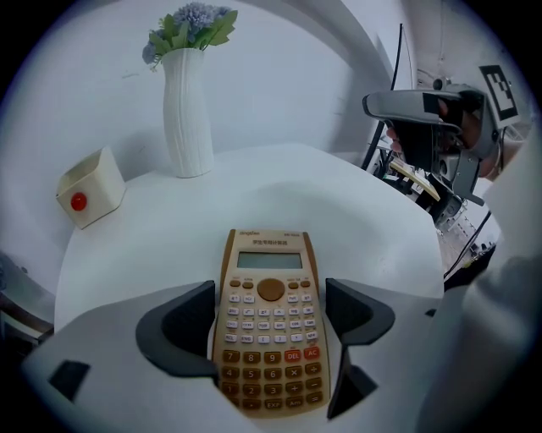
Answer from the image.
the table located at column 364, row 211 depth (from camera) (centimeters): 20.5
range point column 272, row 211 to the table located at column 364, row 211 (centimeters): 17.1
point column 272, row 211 depth estimate (centimeters): 18.1
point column 240, row 271 distance from lens (centimeters): 7.9
excess range of point column 302, row 128 relative to point column 379, row 278 (centimeters): 52.8
point column 268, row 106 distance from lens (centimeters): 45.0
point column 161, row 208 z-depth (centimeters): 17.1
